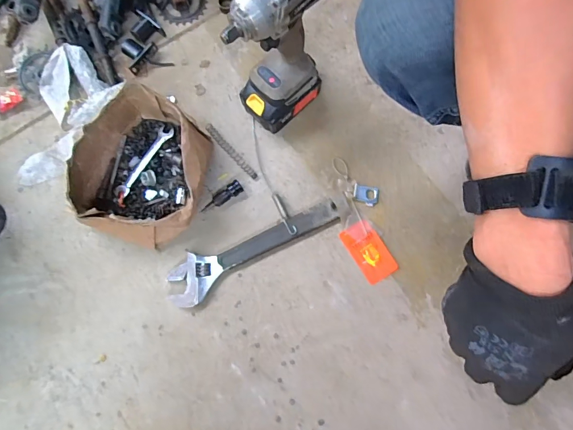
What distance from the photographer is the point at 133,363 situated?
0.545 meters

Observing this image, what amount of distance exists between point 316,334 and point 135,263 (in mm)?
291

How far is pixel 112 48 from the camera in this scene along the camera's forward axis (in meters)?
0.657

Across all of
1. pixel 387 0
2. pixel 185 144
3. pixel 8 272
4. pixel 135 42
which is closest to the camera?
pixel 387 0

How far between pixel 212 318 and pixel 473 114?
443 millimetres

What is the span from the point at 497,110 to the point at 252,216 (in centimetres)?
40.9

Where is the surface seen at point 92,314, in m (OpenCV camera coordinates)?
(-0.286, 0.147, 0.559)

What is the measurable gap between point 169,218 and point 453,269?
41.5cm

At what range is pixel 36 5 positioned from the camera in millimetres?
627

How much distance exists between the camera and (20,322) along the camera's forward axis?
56.3 centimetres

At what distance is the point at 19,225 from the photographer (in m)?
0.594

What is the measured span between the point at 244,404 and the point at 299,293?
0.171 m

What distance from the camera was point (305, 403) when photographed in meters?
0.526

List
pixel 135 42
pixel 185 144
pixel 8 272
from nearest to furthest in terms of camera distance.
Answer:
pixel 185 144 → pixel 8 272 → pixel 135 42

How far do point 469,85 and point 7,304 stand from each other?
0.662 metres

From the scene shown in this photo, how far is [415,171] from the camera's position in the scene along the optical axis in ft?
1.966

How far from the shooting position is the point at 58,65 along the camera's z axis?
621 mm

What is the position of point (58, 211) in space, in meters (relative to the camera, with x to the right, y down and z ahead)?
(-0.358, -0.006, 0.595)

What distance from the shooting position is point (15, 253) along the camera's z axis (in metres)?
0.583

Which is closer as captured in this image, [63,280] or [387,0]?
[387,0]

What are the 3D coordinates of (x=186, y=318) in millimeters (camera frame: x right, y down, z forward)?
(-146, 151, 553)

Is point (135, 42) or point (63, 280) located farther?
point (135, 42)
